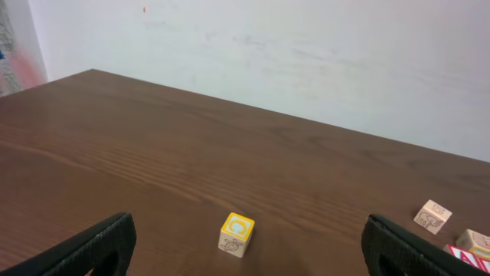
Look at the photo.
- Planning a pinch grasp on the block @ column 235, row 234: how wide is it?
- 3.1 cm
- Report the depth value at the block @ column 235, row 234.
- 25.9 cm
